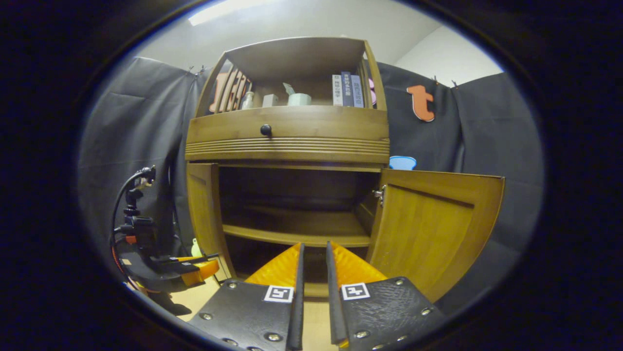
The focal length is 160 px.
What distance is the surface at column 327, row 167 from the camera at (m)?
0.333
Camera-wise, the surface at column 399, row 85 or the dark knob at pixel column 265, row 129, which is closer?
dark knob at pixel column 265, row 129
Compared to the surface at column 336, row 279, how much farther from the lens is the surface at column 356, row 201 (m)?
0.562
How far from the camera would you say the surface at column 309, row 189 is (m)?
0.719
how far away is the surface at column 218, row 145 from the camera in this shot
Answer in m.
0.335
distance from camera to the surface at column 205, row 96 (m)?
0.378
